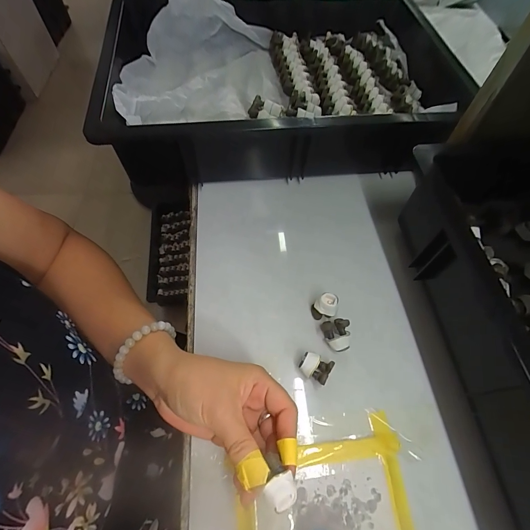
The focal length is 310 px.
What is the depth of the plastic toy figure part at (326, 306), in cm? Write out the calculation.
Endpoints: (326, 292), (326, 318)
Real span ~ 2.6 cm
Span in pixels = 318 - 292 = 26 px
Depth = focal length * real span / span in pixels = 310 * 2.6 / 26 = 31.0 cm
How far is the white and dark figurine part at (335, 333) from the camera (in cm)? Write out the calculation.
Endpoints: (338, 318), (338, 352)
Real span ~ 3.3 cm
Span in pixels = 352 - 318 = 34 px
Depth = focal length * real span / span in pixels = 310 * 3.3 / 34 = 30.1 cm
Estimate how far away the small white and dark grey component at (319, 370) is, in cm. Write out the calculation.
Endpoints: (301, 359), (330, 373)
Real span ~ 2.9 cm
Span in pixels = sqrt((330 - 301)**2 + (373 - 359)**2) = 32 px
Depth = focal length * real span / span in pixels = 310 * 2.9 / 32 = 28.1 cm
